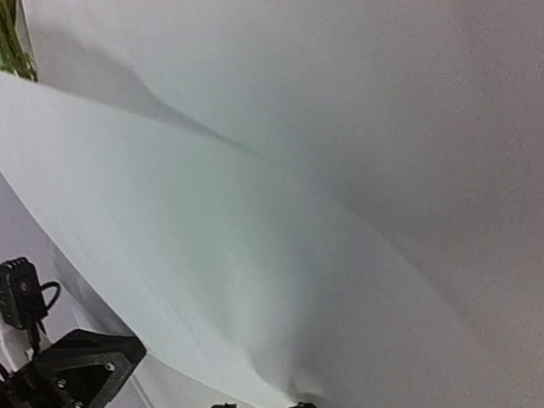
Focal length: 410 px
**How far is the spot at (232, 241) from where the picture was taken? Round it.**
I'd say 8 centimetres.

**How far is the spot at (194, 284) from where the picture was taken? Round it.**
I'd say 11 centimetres.

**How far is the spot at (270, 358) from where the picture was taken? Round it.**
I'd say 9 centimetres.

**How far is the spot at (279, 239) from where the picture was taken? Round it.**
I'd say 7 centimetres.

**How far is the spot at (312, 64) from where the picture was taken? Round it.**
I'd say 5 centimetres.

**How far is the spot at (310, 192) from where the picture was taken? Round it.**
I'd say 6 centimetres.

